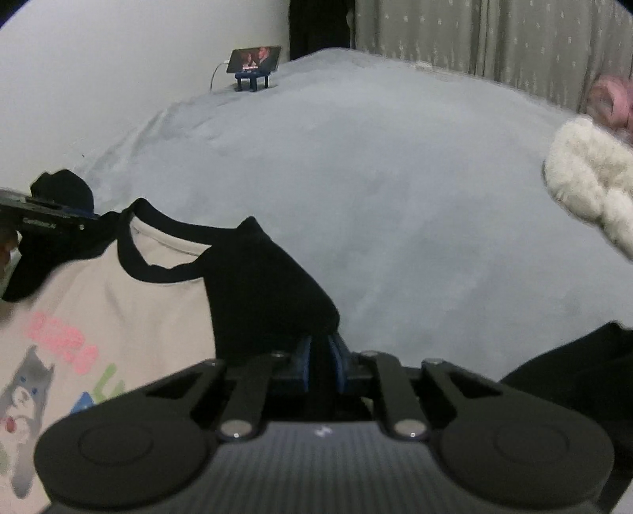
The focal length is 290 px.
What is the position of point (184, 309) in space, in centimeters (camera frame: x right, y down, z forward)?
(-8.9, 2.4, 17.6)

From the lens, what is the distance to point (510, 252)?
0.210 meters

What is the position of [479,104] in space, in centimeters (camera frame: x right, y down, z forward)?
(36.8, -39.3, 53.9)

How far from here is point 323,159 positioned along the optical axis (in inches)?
12.48

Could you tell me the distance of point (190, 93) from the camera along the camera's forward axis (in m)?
1.189

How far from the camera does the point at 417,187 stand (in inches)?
10.81

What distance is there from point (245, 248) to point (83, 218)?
19.7cm

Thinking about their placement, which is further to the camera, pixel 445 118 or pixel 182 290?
pixel 445 118

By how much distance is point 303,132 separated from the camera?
0.381 m

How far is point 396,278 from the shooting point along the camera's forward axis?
19.6 cm

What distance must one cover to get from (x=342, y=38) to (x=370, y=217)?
1.955 m

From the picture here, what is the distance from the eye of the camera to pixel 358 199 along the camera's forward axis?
0.260m

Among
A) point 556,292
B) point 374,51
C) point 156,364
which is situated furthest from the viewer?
point 374,51

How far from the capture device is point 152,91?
38.96 inches

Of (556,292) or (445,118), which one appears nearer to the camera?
(556,292)

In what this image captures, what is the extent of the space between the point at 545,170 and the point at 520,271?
0.786 ft

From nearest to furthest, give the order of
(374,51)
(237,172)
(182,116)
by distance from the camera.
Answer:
(237,172) → (182,116) → (374,51)

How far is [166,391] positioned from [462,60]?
2240 mm

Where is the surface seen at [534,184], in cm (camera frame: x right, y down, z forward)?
(26.6, -11.0, 29.0)

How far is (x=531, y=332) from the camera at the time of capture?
160 mm

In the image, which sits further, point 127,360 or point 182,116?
point 182,116

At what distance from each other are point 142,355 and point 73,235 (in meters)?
0.182

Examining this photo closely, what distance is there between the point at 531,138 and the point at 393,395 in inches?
23.18
